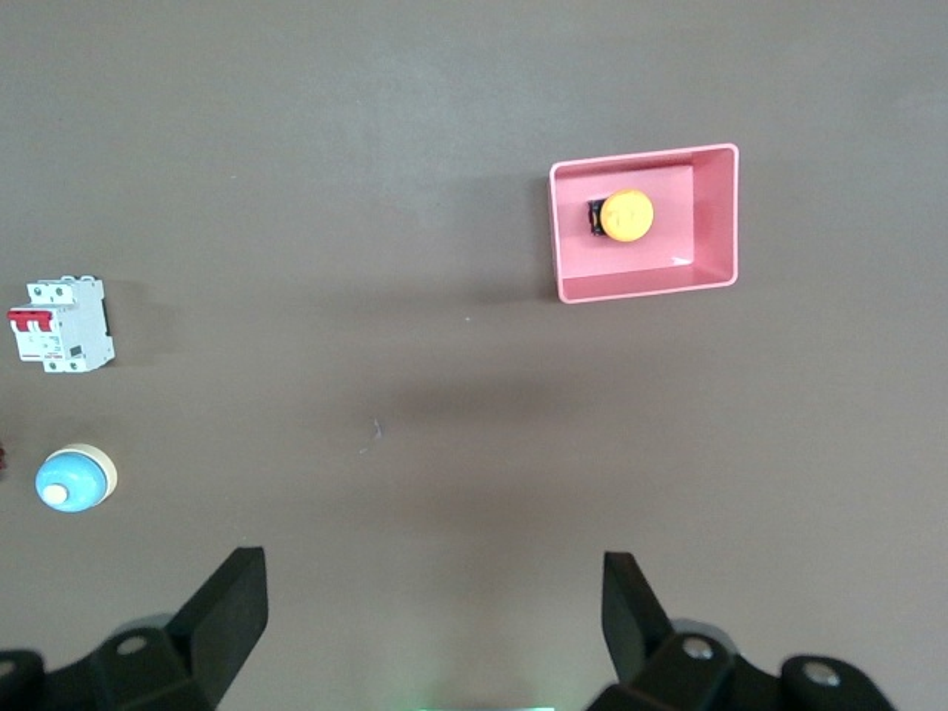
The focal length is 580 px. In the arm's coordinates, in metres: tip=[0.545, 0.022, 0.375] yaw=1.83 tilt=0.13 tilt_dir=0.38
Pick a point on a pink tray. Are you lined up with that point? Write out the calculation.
Pink tray: at (686, 252)
Where the gripper would land: (455, 323)
Gap right in the picture ≈ 0.211 m
Gap up in the picture ≈ 0.064 m
Picture right, in the arm's axes = (cos(yaw), sin(yaw)) = (cos(1.83), sin(1.83)) = (-0.256, 0.967)
Picture up, in the arm's axes = (-sin(yaw), cos(yaw)) = (-0.967, -0.256)
Move = gap right × picture right + gap up × picture up = 0.211 × (-0.256, 0.967) + 0.064 × (-0.967, -0.256) = (-0.116, 0.188) m
Target = tip + move = (0.545, 0.022) + (-0.116, 0.188) = (0.429, 0.210) m
Distance to move = √((-0.116)² + 0.188²) = 0.221 m
Lined up (within 0.02 m)? 0.221 ≥ 0.02, so no
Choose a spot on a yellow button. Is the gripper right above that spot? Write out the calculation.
Yellow button: at (627, 214)
Where the gripper would land: (455, 323)
Gap right in the picture ≈ 0.131 m
Gap up in the picture ≈ 0.098 m
Picture right, in the arm's axes = (cos(yaw), sin(yaw)) = (cos(1.83), sin(1.83)) = (-0.256, 0.967)
Picture up, in the arm's axes = (-sin(yaw), cos(yaw)) = (-0.967, -0.256)
Move = gap right × picture right + gap up × picture up = 0.131 × (-0.256, 0.967) + 0.098 × (-0.967, -0.256) = (-0.128, 0.102) m
Target = tip + move = (0.545, 0.022) + (-0.128, 0.102) = (0.417, 0.124) m
Distance to move = √((-0.128)² + 0.102²) = 0.164 m
Lined up (within 0.02 m)? 0.164 ≥ 0.02, so no
